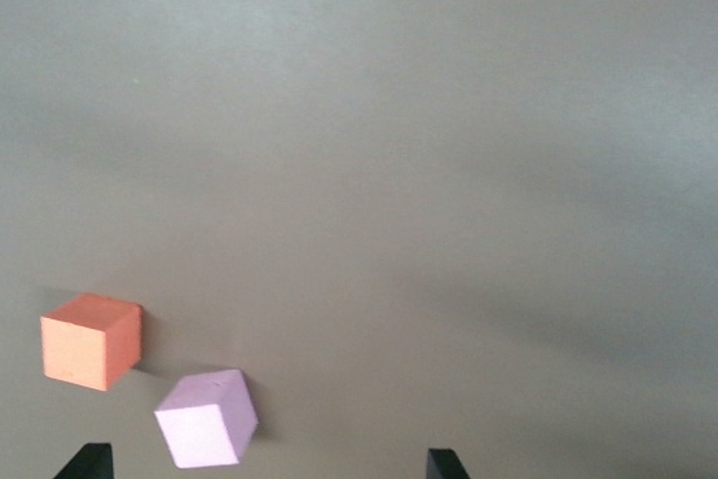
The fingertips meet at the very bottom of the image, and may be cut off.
How far in front of the end effector tip, along its axis, is the pink block @ [207, 419] in mm? A rough figure will do. Answer: 279 mm.
Quick one: lateral offset from the jaws to the pink block @ [207, 419] in mm? A rough figure will do. Answer: Left 72 mm.
The orange block @ [90, 336]: still ahead of the fingertips after they advance 400 mm in the direction they face? Write 1 for yes and 0 for no. Answer: 0
The orange block @ [90, 336] is to the right of the end effector, true? Write 1 for yes and 0 for no. Answer: 0
